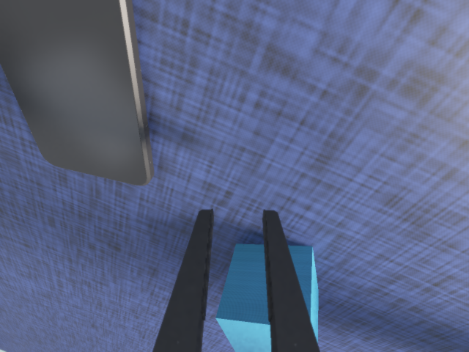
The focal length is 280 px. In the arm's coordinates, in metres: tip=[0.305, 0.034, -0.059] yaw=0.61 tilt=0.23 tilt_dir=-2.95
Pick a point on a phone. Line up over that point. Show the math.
Phone: at (79, 84)
Going straight down, the gripper lands at: (253, 163)
Error right in the image ≈ -0.085 m
Error up in the image ≈ 0.040 m
Image right, in the arm's axes = (cos(yaw), sin(yaw)) = (cos(0.61), sin(0.61)) = (0.820, 0.573)
Image up, in the arm's axes = (-sin(yaw), cos(yaw)) = (-0.573, 0.820)
Move = error right × image right + error up × image up = -0.085 × (0.820, 0.573) + 0.040 × (-0.573, 0.820) = (-0.093, -0.016) m
Goal = tip + move = (0.305, 0.034) + (-0.093, -0.016) = (0.212, 0.018) m
Distance to move = √((-0.093)² + (-0.016)²) = 0.094 m
Lined up before moving (within 0.02 m)? 0.094 ≥ 0.02, so no
